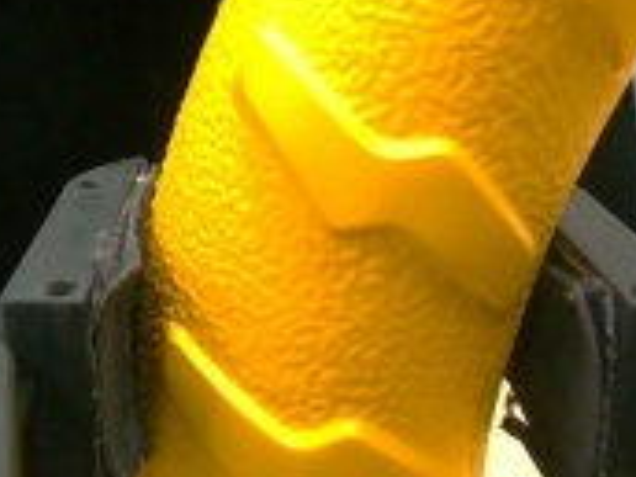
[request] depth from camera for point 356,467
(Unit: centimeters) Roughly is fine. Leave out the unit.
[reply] 8
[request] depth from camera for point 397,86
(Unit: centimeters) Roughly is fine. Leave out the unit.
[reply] 7
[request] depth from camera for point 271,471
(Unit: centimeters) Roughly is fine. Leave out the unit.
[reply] 8
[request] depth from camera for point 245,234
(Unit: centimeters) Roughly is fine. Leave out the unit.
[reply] 7
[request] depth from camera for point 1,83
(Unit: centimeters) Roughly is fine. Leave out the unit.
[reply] 108
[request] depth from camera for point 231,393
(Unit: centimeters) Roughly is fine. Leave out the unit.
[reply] 8
